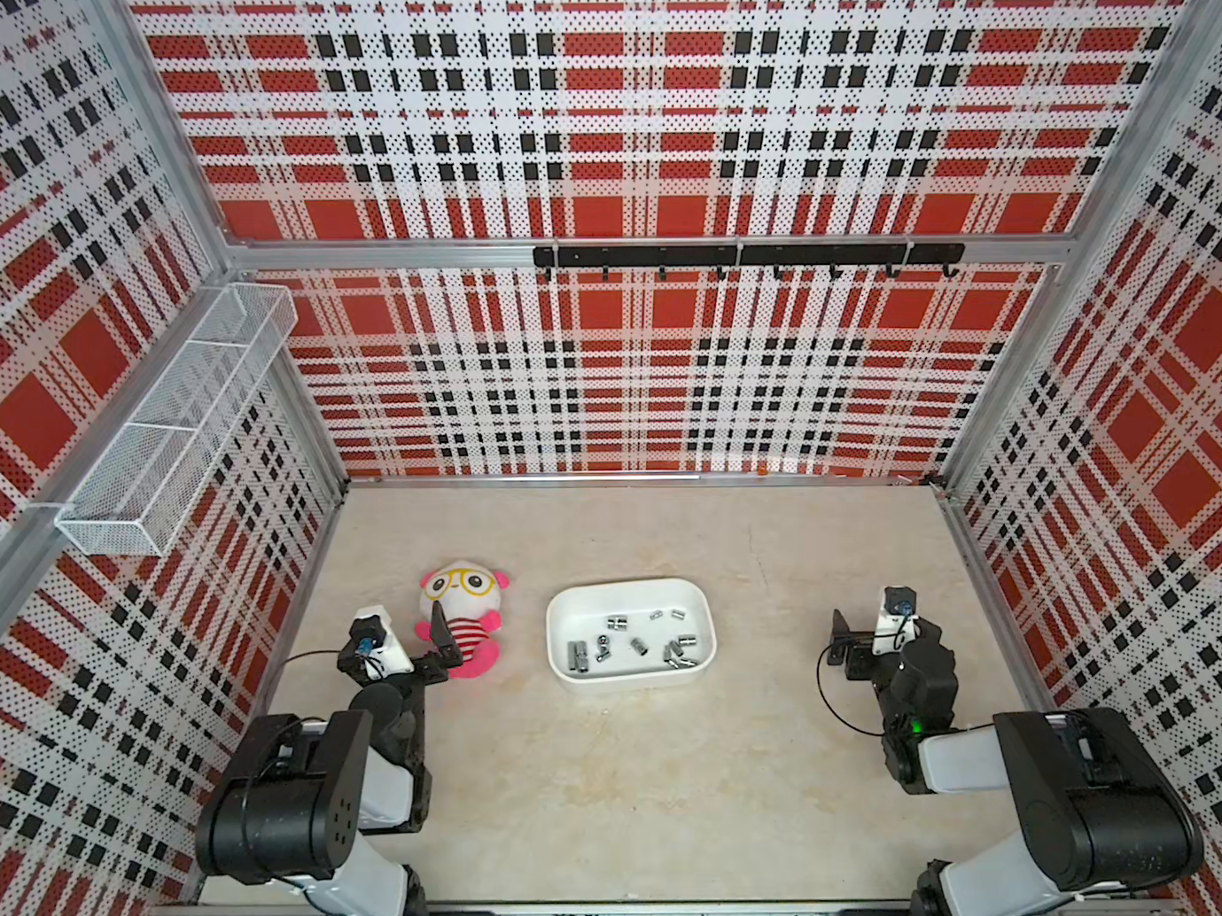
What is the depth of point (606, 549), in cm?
113.5
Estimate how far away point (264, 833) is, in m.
0.452
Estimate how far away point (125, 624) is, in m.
0.746
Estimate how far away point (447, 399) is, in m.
1.152
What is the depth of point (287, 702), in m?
0.947
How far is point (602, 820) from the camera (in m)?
0.851
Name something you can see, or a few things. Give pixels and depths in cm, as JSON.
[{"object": "white wire mesh basket", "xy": [135, 502], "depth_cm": 69.4}, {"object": "white plastic storage box", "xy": [599, 630], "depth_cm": 101.7}]
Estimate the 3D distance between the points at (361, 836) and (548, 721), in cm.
31.0
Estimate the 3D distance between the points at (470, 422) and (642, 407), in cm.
31.9
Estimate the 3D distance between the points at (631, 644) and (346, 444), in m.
0.670
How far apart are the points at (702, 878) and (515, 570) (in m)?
0.553
